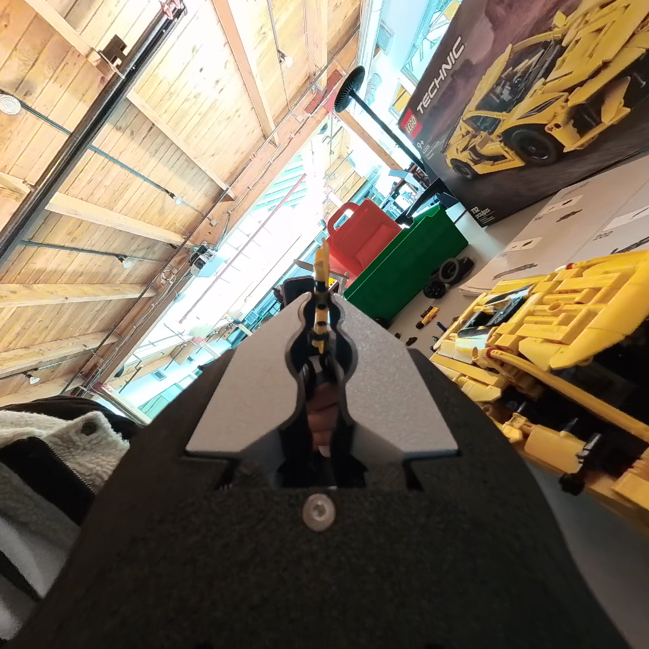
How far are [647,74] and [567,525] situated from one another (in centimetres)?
40.1

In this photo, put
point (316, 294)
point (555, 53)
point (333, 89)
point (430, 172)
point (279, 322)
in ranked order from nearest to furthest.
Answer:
point (279, 322), point (316, 294), point (555, 53), point (430, 172), point (333, 89)

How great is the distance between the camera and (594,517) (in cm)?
12.3

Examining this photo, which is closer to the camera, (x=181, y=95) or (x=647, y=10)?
(x=647, y=10)

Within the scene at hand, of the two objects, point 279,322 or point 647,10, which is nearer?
point 279,322

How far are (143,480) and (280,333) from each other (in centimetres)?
5.8

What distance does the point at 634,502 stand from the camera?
0.085 metres

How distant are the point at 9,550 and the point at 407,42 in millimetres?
6107

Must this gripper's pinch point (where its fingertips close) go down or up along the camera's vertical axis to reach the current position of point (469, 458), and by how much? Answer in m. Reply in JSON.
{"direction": "down", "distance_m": 0.046}

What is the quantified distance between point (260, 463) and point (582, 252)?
0.328 m

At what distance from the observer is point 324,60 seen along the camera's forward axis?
416.1cm

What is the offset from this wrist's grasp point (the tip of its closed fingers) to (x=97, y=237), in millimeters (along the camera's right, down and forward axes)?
(-2941, -1108, 3376)

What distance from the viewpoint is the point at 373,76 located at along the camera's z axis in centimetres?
487.1

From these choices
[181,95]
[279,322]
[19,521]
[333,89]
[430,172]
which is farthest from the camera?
[333,89]

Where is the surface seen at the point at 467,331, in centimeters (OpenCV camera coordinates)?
(10.6, 0.5, 20.1)

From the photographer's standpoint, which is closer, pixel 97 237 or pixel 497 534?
pixel 497 534

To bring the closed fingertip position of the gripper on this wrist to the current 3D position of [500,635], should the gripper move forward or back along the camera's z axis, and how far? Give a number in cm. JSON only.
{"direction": "back", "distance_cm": 11.5}

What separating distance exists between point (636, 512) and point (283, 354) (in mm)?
130

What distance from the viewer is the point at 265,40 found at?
3415 mm

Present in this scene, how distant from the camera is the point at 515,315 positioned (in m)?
0.159

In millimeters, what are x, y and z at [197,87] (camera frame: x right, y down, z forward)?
(-1458, -2713, 3120)

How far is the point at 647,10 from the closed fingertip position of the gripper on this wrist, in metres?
0.382

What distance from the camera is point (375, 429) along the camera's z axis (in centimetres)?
6.8

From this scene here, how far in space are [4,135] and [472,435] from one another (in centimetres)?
357.0

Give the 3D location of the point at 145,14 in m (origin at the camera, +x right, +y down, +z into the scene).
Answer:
(-1.478, -2.564, 2.249)

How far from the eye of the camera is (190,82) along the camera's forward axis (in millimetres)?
3013

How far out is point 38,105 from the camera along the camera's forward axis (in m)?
2.152
